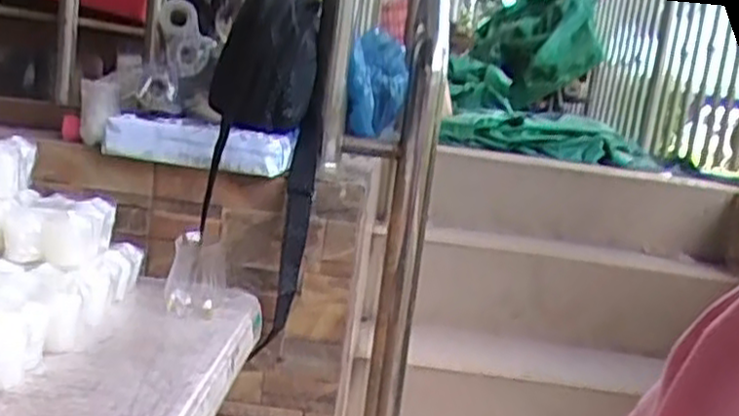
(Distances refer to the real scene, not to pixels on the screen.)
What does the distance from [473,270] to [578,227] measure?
17.53 inches

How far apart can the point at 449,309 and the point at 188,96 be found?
2.985 feet

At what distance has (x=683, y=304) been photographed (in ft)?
6.29

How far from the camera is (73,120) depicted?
1.03 meters

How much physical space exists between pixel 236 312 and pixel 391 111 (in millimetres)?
405

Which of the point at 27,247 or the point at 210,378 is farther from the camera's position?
the point at 27,247

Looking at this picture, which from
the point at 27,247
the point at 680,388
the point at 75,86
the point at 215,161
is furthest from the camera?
the point at 75,86

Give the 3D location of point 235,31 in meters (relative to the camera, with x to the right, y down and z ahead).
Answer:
(-0.163, -0.213, 0.934)

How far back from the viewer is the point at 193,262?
787 mm

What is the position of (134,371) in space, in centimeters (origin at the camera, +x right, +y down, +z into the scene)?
(-18.6, 12.9, 60.7)

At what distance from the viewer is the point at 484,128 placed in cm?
243.4

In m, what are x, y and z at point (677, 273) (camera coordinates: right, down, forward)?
(0.789, 0.169, 1.975)

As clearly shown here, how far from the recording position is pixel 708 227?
213.7cm

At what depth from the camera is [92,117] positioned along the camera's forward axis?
3.193ft

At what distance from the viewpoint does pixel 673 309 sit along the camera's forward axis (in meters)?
1.90

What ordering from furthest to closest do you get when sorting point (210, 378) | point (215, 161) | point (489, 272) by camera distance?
point (489, 272) > point (215, 161) > point (210, 378)

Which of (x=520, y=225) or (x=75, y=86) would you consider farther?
(x=520, y=225)

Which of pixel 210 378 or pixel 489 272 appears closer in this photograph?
pixel 210 378

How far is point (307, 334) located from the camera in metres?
0.98

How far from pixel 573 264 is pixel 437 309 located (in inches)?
18.81

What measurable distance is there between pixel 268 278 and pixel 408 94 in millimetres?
329

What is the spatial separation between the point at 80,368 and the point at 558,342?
136.5 centimetres

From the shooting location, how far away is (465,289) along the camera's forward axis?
1742mm
